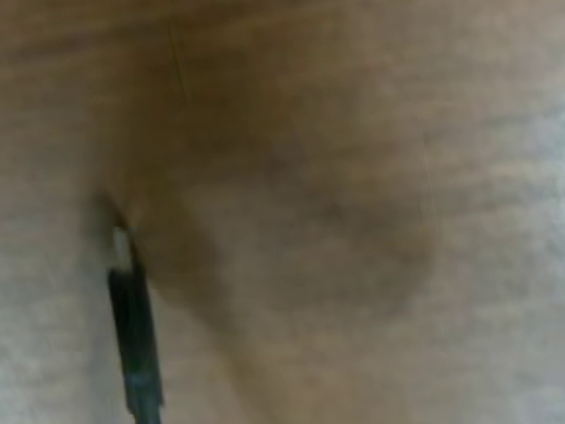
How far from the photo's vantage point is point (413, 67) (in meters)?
0.101

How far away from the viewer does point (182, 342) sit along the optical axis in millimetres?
123

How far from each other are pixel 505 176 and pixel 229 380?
0.066 m

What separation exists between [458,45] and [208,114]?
42 mm

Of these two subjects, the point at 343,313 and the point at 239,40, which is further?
the point at 343,313

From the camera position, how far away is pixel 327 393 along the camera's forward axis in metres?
0.129

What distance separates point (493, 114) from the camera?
105mm

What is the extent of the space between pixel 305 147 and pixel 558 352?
2.62 inches

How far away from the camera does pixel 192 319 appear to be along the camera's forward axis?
0.397 feet

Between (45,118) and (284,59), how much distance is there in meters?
0.040

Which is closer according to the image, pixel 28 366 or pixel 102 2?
pixel 102 2

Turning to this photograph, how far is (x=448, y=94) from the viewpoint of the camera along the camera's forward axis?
103 millimetres

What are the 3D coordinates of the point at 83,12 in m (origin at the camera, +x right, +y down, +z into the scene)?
(-0.031, -0.031, 0.097)

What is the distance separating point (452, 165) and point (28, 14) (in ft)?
0.239

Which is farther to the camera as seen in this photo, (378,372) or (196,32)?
(378,372)

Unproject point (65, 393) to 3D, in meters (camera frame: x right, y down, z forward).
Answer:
(-0.044, 0.037, 0.128)

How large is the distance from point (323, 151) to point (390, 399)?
56 millimetres

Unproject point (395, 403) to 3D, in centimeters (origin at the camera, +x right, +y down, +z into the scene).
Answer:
(2.3, 3.9, 13.1)

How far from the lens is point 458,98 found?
10.4 centimetres

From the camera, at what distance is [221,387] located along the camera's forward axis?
0.128m

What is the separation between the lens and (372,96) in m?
0.103
